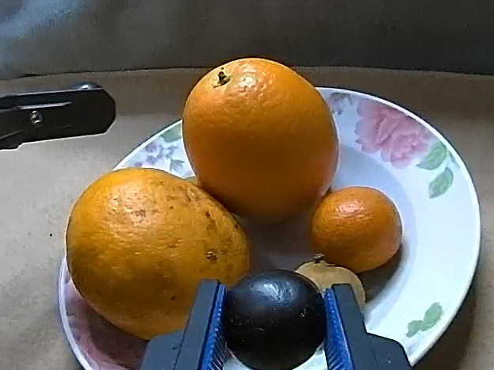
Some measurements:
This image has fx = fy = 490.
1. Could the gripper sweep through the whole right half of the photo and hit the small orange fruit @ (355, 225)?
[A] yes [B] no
[A]
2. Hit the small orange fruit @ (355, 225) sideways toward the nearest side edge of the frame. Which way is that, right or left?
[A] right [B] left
[A]
